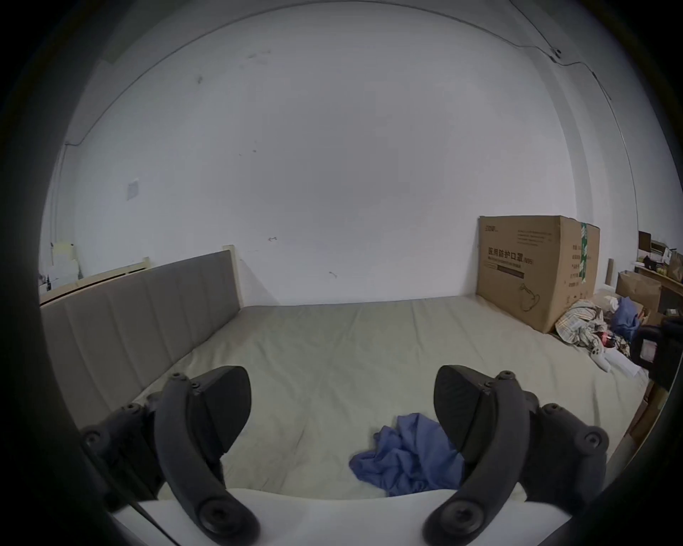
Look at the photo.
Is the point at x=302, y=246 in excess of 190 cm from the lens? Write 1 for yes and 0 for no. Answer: 0
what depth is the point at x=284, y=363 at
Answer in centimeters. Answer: Roughly 59.2 cm
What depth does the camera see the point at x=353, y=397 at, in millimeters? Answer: Roughly 445 mm
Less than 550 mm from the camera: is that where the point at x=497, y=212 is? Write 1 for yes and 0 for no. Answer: 0
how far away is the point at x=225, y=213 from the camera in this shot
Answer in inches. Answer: Roughly 41.6 in
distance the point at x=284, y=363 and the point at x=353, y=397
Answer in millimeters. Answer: Roughly 262 mm
